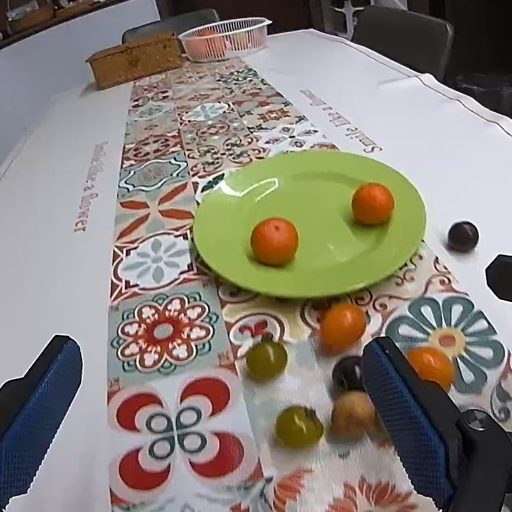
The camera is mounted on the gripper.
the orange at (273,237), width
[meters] 0.040 m.
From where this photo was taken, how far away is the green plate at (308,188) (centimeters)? 41.0 cm.
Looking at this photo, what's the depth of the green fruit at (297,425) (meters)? 0.200 m.
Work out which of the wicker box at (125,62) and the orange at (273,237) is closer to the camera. The orange.
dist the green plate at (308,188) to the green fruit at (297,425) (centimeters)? 26.7 cm.
